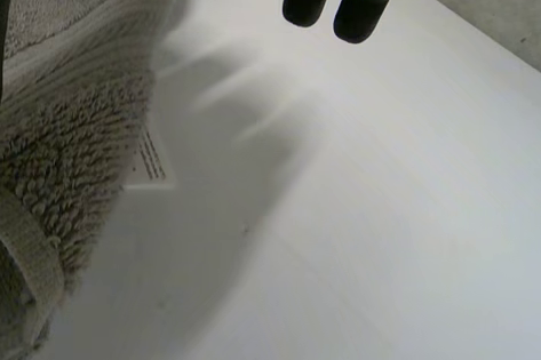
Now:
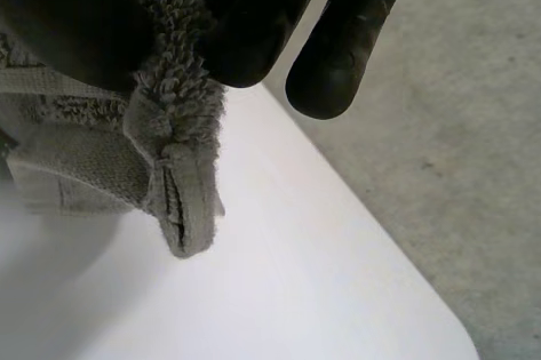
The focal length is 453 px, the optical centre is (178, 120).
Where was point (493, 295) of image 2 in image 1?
out of view
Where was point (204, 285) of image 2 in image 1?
[399, 108]
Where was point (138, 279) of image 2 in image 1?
[326, 95]
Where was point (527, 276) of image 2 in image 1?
out of view
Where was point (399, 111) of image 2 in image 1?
out of view
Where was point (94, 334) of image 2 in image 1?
[301, 144]
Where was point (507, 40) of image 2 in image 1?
out of view
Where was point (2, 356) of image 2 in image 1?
[203, 157]
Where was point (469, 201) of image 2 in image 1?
out of view
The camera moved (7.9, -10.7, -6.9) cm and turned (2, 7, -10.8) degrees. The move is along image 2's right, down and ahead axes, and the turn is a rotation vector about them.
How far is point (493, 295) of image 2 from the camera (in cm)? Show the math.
Same point in image 1: out of view, so can't triangulate
Depth by eye ≈ 59.7 cm
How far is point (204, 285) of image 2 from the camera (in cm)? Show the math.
Same point in image 1: (399, 108)
Lens distortion: small
Without the rotation = (399, 108) rotated by (-2, -7, 10.8) degrees = (332, 159)
Disparity in x = 332 - 204 = 128 px
Pixels from centre = 332 - 178 = 154 px
Depth = (focal length * move right - pixels from centre * move ahead) / disparity = (453 * 7.9 - 154 * (-6.9)) / 128 = (3578.7 - (-1062.6)) / 128 = 4641.3 / 128 = 36.3 cm
